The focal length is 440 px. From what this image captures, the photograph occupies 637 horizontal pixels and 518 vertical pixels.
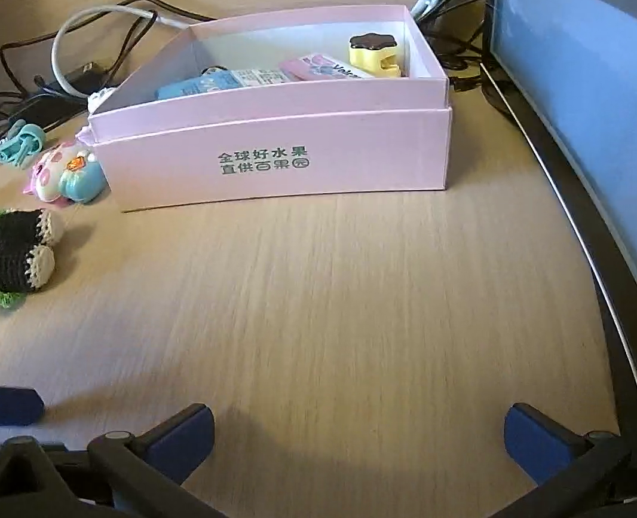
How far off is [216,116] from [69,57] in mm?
391

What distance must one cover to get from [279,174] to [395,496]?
0.186 meters

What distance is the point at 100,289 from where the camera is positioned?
0.794 feet

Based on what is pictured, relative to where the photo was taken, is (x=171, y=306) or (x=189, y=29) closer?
(x=171, y=306)

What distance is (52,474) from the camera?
0.065 meters

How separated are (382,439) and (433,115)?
168 mm

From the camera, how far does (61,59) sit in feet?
1.525

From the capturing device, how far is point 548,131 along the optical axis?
9.61 inches

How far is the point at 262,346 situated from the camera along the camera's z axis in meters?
0.203

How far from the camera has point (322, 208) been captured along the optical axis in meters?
0.268

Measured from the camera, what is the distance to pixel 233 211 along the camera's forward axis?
275 mm

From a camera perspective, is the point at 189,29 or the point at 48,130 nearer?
the point at 189,29

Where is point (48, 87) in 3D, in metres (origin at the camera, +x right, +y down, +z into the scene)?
(-0.308, -0.199, 0.414)

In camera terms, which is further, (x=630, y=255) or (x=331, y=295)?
(x=331, y=295)

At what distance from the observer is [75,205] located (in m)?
0.308

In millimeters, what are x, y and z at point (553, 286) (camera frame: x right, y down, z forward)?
(121, 12, 209)

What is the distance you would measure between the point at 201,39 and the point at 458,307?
0.347 metres

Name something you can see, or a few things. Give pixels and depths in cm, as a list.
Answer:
- yellow toy (373,54): 34.7 cm
